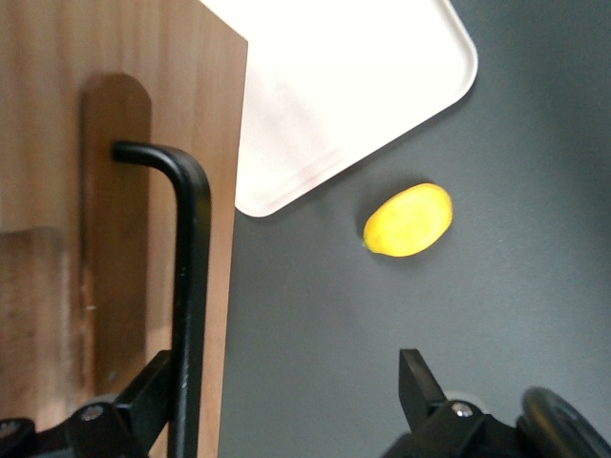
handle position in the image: (191, 287)
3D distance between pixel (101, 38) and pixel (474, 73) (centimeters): 30.4
